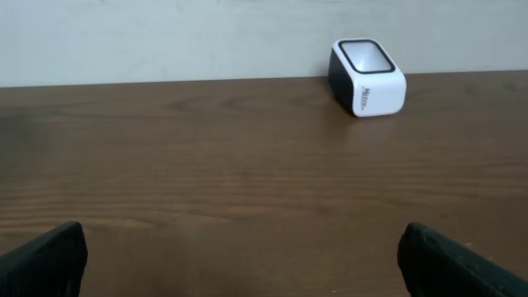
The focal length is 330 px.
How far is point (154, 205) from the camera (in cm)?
33.8
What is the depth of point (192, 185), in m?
0.364
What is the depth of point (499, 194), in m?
0.360
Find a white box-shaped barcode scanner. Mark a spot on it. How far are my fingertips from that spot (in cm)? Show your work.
Where the fingertips would meet: at (237, 241), depth ~ 9.5 cm
White box-shaped barcode scanner: at (365, 77), depth ~ 46.8 cm
Forward = object depth - fingertip depth = 46.8 - 9.5 = 37.3 cm
Right of the fingertips ~ 17.9 cm
Down from the fingertips ~ -10.2 cm
Total distance = sqrt(forward**2 + right**2 + down**2) = sqrt(37.3**2 + 17.9**2 + (-10.2)**2) = 42.6 cm
